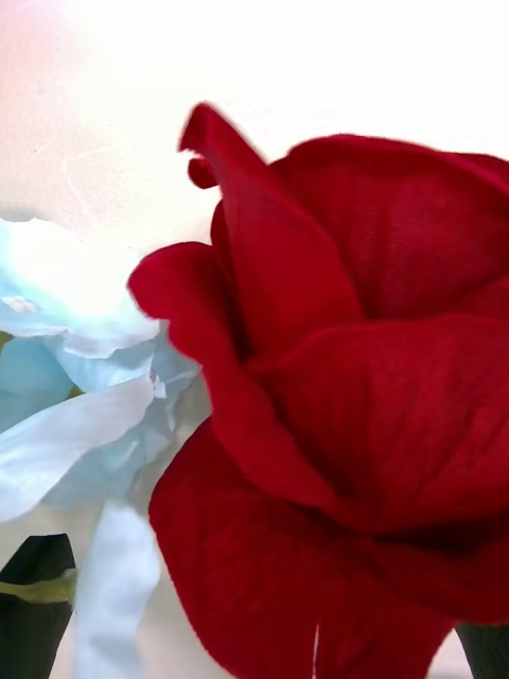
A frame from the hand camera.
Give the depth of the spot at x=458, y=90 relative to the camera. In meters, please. I'd estimate 0.099 m.
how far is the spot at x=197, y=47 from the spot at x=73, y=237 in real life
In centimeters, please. Just about 5.8 cm.
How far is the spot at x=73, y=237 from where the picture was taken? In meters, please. 0.112 m or so.
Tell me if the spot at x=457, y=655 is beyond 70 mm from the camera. Yes.
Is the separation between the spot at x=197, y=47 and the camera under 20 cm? Yes.
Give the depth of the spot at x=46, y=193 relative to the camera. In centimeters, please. About 11.2 cm.
